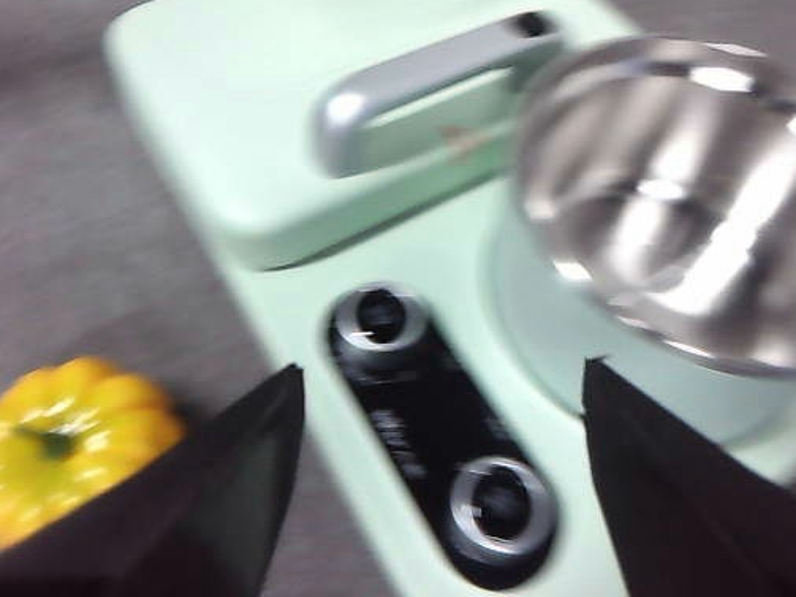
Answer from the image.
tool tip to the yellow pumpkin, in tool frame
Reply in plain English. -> The three-part move needed to put the fingertips on the yellow pumpkin is 14.6 cm left, 11.0 cm down and 13.2 cm forward.
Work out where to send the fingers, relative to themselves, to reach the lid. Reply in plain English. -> Relative to the gripper's fingertips, the lid is positioned 10.7 cm left, 1.3 cm up and 25.3 cm forward.
